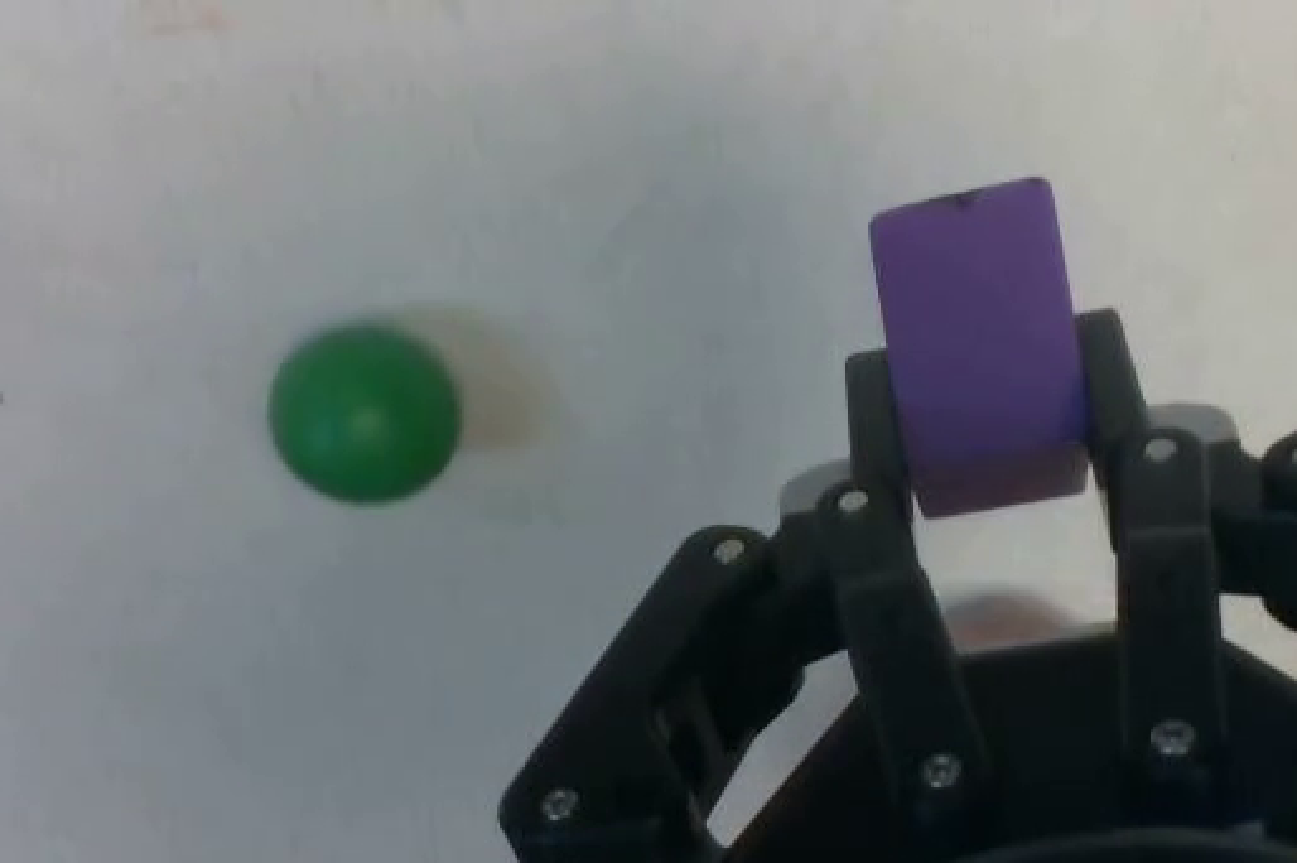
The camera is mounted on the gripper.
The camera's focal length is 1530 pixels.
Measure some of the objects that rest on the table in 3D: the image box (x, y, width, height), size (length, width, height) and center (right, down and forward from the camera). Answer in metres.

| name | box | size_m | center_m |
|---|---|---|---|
| green ball | [270, 326, 189, 176] | [0.038, 0.035, 0.041] | [-0.065, -0.008, 0.375] |

